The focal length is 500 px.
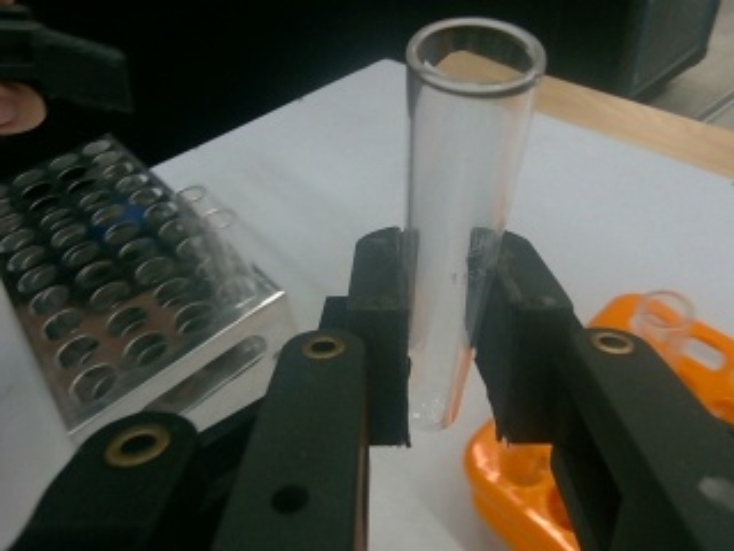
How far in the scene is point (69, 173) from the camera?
351 mm

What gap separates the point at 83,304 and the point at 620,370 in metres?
0.252

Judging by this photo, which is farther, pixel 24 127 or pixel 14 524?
pixel 14 524

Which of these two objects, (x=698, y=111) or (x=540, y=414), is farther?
(x=698, y=111)

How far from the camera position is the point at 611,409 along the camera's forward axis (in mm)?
59

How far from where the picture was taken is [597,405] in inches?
2.45

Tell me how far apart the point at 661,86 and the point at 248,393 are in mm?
1979

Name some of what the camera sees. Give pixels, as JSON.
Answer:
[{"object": "clear glass test tube", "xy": [466, 216]}]

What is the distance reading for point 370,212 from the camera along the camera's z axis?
38.4 cm

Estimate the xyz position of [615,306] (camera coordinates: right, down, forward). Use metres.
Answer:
(0.117, 0.015, 0.226)

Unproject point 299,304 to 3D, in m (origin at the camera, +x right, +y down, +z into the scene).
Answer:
(-0.043, 0.019, 0.329)

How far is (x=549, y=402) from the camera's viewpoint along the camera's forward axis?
0.080 metres

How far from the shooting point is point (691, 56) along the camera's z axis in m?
1.648

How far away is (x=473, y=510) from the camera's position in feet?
0.721

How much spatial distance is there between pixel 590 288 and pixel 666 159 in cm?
15.7

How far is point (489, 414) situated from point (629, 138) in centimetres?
31.3

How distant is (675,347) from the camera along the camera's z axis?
204 millimetres

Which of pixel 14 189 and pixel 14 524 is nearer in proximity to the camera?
pixel 14 524
